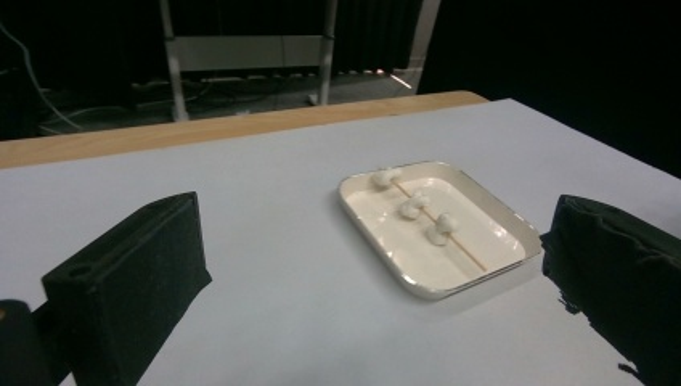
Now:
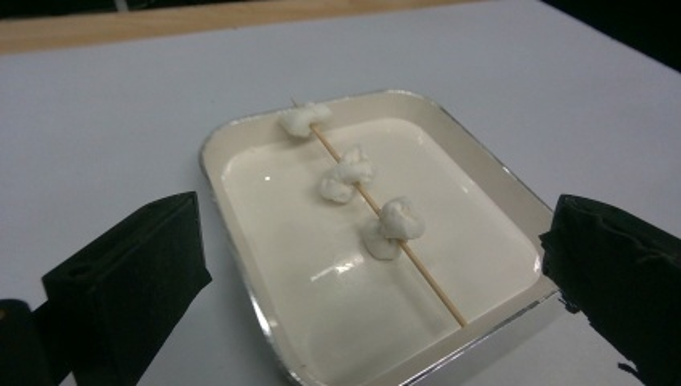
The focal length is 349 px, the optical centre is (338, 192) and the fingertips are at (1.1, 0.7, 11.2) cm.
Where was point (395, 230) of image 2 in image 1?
[447, 227]
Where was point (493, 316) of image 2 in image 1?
[500, 268]
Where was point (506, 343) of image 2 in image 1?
[507, 285]
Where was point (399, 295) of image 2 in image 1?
[449, 260]
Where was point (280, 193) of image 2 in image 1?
[378, 214]
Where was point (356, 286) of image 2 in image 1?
[427, 256]
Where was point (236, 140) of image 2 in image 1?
[351, 187]
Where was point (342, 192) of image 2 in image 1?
[414, 212]
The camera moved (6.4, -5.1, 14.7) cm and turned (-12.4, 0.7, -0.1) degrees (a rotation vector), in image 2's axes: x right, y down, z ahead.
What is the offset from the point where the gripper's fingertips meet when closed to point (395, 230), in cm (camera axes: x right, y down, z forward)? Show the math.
In image 1: (447, 227)
Lens distortion: small
With the camera's turn undone = (447, 227) rotated by (12.4, -0.7, 0.1) degrees = (443, 151)
Disparity in y = 151 - 230 = -79 px
Pixels from centre = 151 - 192 = -41 px
Depth = (focal length * move down - pixels from centre * move ahead) / disparity = (349 * (-5.1) - (-41) * 14.7) / (-79) = (-1779.9 - (-602.7)) / (-79) = -1177.2 / (-79) = 14.9 cm
Right of the camera = (x - centre x) * depth / focal length = (395 - 338) * 14.9 / 349 = 2.4 cm
Down from the camera = (y - centre y) * depth / focal length = (230 - 192) * 14.9 / 349 = 1.6 cm
From the fingertips = (right, down, depth) - fingertips = (2.4, 1.6, 14.9) - (1.1, 0.7, 11.2) = (1.3, 0.9, 3.7) cm
Between the fingers? no
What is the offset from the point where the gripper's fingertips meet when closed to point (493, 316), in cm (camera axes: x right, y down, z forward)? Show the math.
In image 1: (500, 268)
Lens distortion: small
With the camera's turn undone = (500, 268) rotated by (12.4, -0.7, 0.1) degrees = (491, 191)
Disparity in y = 191 - 316 = -125 px
Pixels from centre = 191 - 192 = -1 px
Depth = (focal length * move down - pixels from centre * move ahead) / disparity = (349 * (-5.1) - (-1) * 14.7) / (-125) = (-1779.9 - (-14.7)) / (-125) = -1765.2 / (-125) = 14.1 cm
Right of the camera = (x - centre x) * depth / focal length = (493 - 338) * 14.1 / 349 = 6.3 cm
Down from the camera = (y - centre y) * depth / focal length = (316 - 192) * 14.1 / 349 = 5.0 cm
From the fingertips = (right, down, depth) - fingertips = (6.3, 5.0, 14.1) - (1.1, 0.7, 11.2) = (5.2, 4.3, 2.9) cm
Between the fingers? no
